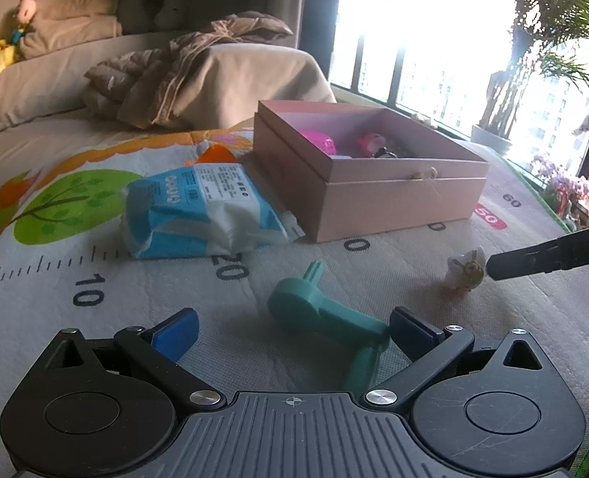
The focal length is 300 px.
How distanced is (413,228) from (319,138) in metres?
0.158

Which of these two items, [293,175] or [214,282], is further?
[293,175]

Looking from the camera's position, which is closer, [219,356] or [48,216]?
[219,356]

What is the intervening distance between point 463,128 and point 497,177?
2197mm

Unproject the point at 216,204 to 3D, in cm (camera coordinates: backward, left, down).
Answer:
(-18.3, 4.9, -2.1)

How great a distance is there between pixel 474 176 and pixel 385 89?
301.7 cm

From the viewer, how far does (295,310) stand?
14.8cm

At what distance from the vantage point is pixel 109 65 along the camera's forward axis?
2.229ft

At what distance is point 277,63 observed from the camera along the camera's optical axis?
59.0cm

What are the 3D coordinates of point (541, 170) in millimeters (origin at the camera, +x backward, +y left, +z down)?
(-1183, -1342, -372)

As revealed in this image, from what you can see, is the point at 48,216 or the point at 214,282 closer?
the point at 214,282

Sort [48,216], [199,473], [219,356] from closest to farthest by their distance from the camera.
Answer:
[199,473], [219,356], [48,216]

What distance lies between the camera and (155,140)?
0.368 m

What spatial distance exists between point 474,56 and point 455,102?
0.467m

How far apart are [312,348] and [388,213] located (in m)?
0.133

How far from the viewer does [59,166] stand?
12.03 inches

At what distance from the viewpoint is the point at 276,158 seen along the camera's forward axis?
281 millimetres

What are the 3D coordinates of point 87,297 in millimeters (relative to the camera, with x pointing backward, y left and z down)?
(-155, 132, 38)

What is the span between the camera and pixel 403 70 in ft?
8.049

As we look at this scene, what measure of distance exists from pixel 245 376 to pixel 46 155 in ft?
2.330

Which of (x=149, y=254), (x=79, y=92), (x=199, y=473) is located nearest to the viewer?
(x=199, y=473)

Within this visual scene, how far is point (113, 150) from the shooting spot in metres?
0.335

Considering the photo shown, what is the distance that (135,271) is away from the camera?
0.181m
